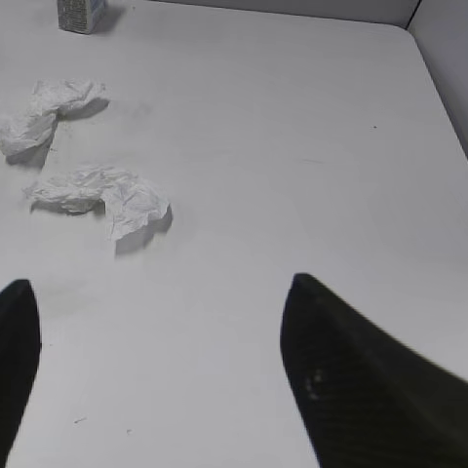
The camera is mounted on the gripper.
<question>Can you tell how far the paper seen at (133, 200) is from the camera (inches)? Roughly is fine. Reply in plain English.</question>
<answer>That's 16 in.</answer>
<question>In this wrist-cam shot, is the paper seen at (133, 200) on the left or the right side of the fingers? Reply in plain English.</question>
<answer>Pretty sure it's left.</answer>
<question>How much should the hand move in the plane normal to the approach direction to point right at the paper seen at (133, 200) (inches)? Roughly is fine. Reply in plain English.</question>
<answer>Go 1 in to the left and 3 in down.</answer>
